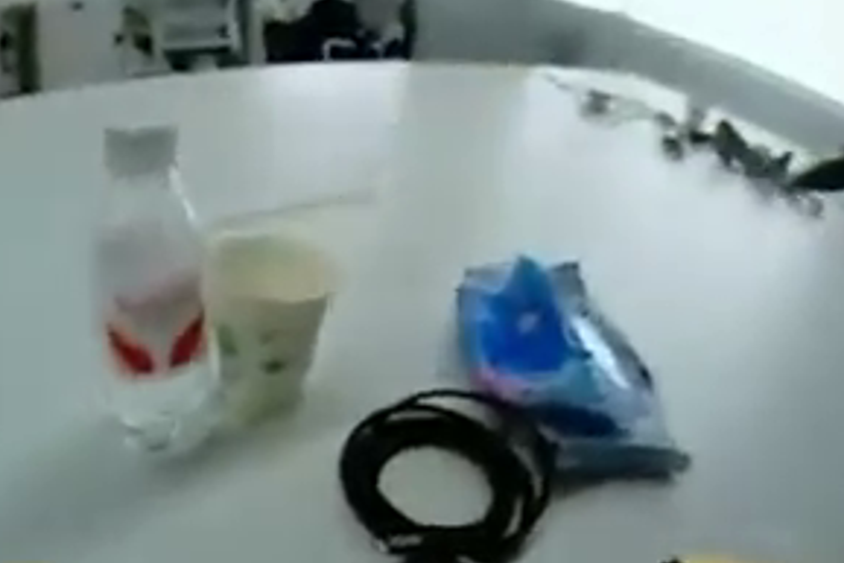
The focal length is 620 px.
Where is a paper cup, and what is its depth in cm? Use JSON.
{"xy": [267, 278], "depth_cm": 35.0}
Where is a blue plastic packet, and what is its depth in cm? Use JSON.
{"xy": [538, 348], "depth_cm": 38.1}
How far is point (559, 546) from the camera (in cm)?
29.5
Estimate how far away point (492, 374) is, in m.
0.367
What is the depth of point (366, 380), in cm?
39.6
